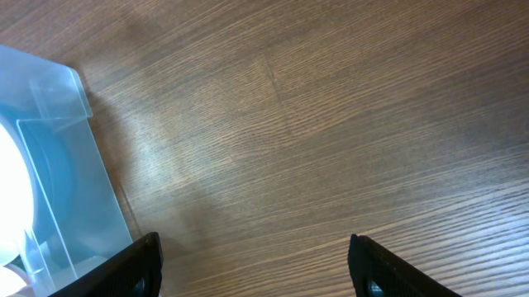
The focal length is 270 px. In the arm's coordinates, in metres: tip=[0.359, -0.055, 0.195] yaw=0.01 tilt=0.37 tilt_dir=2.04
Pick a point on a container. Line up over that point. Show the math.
Container: pixel (59, 207)
Going straight down, the gripper lands at: (295, 161)
Gap right in the picture: about -0.216 m
Gap up in the picture: about -0.038 m
Picture right, in the arm's axes = (cos(yaw), sin(yaw)) = (cos(0.01), sin(0.01)) = (1.000, 0.010)
Picture up, in the arm's axes = (-sin(yaw), cos(yaw)) = (-0.010, 1.000)
Move = gap right * picture right + gap up * picture up = -0.216 * (1.000, 0.010) + (-0.038) * (-0.010, 1.000) = (-0.216, -0.040) m
Goal = tip + move = (0.359, -0.055) + (-0.216, -0.040) = (0.143, -0.095) m
Distance to move = sqrt((-0.216)^2 + (-0.040)^2) = 0.220 m
Lined up already (within 0.02 m)? 0.220 >= 0.02, so no
